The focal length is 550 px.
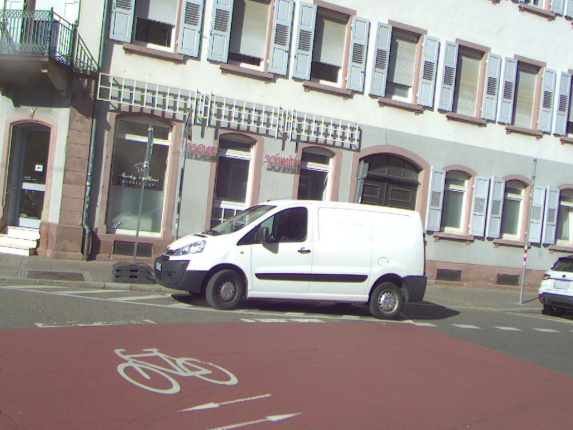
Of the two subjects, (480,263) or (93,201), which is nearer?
(93,201)

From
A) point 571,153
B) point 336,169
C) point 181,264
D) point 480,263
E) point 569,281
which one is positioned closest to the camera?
point 181,264

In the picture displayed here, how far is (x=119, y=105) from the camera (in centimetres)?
1293

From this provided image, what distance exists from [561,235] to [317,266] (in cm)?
1350

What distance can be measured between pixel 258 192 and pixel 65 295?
22.1ft

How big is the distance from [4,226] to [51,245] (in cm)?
144

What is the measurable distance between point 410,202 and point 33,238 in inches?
414

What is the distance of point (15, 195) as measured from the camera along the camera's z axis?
514 inches

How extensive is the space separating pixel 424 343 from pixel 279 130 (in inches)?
315

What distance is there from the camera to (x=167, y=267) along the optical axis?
8569mm

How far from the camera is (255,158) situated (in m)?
14.4

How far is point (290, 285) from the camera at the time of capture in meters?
9.09

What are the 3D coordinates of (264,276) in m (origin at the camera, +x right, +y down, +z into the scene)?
(-0.36, 0.95, 8.87)

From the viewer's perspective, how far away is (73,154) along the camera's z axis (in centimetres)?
1244

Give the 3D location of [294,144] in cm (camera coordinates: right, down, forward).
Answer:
(21, -181, 1483)

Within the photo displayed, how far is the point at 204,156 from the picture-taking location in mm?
13820

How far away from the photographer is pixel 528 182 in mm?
18241

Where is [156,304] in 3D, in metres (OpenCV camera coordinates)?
(-2.10, 1.37, 8.69)

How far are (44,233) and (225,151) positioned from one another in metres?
4.86

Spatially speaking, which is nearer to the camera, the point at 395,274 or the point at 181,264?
the point at 181,264

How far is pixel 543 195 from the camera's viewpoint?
18.3 metres

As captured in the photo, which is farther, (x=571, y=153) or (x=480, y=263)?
(x=571, y=153)

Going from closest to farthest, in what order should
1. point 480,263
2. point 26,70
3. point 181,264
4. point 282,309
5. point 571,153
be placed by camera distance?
point 181,264 < point 282,309 < point 26,70 < point 480,263 < point 571,153
